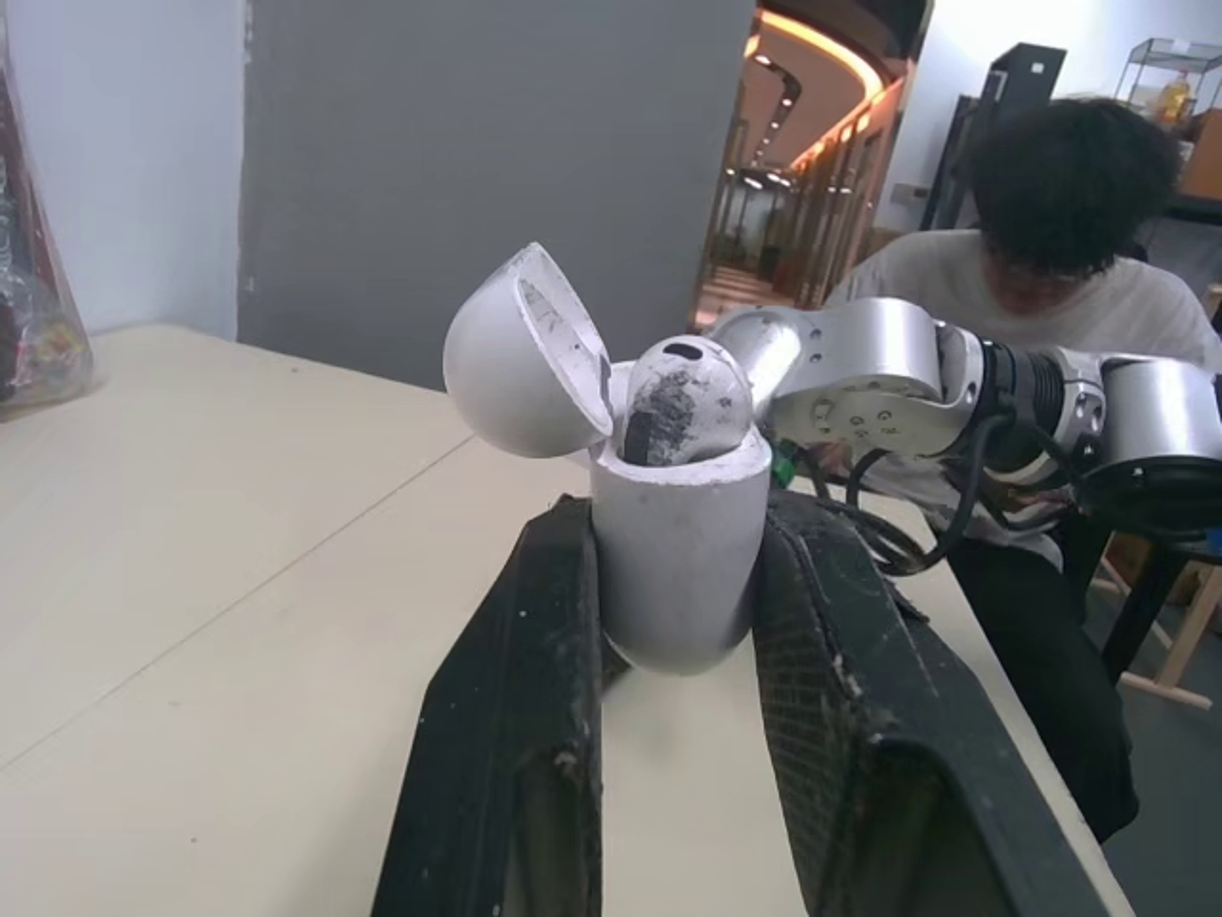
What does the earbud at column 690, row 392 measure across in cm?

1.3 cm

